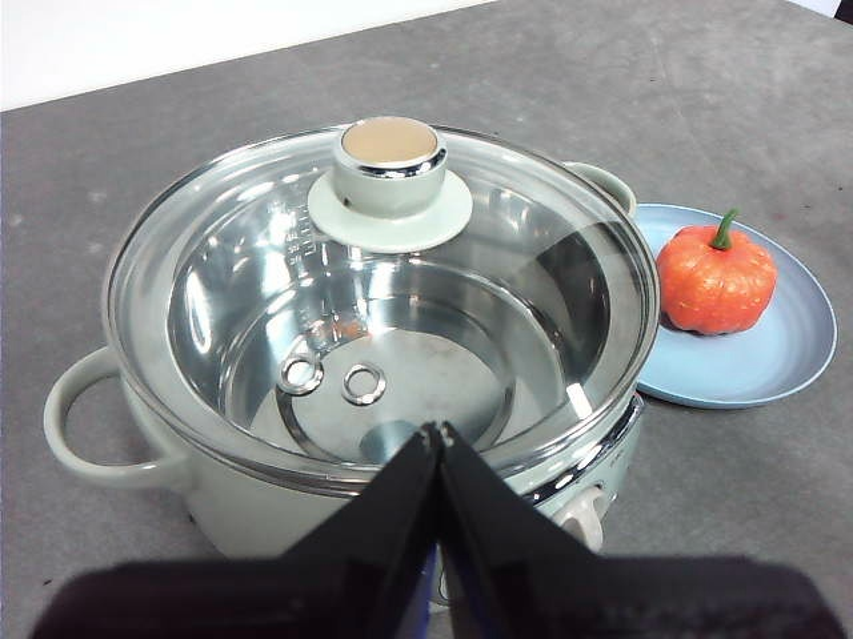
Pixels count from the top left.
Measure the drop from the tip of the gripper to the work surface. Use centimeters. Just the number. 21.2
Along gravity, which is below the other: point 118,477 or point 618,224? point 118,477
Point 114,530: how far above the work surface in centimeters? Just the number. 0.0
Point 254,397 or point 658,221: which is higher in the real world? point 254,397
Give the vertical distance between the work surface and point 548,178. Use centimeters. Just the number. 14.3
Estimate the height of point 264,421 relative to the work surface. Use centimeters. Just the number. 6.3
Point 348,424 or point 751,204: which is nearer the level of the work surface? point 751,204
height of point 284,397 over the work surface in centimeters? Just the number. 5.8
